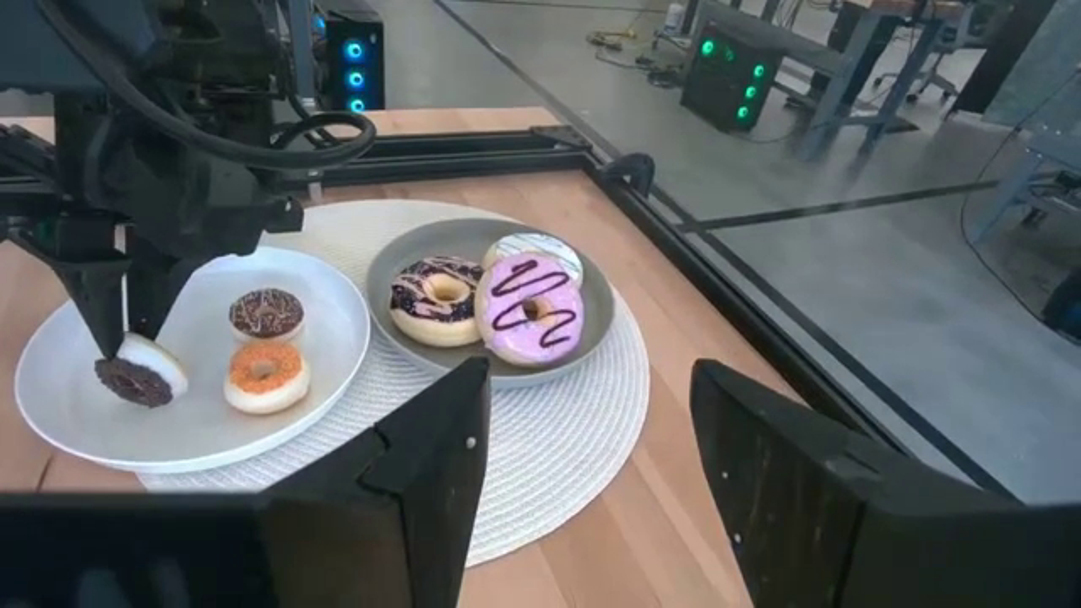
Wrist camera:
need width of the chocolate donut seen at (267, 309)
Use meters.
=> 0.046 m
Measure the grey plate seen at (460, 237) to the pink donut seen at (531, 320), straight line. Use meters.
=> 0.140 m
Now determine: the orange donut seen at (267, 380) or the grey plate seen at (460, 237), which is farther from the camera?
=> the grey plate
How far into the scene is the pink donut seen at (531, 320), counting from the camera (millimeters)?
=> 387 mm
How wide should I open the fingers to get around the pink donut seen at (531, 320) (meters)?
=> 0.077 m
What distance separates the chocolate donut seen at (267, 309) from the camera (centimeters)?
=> 37.5 cm
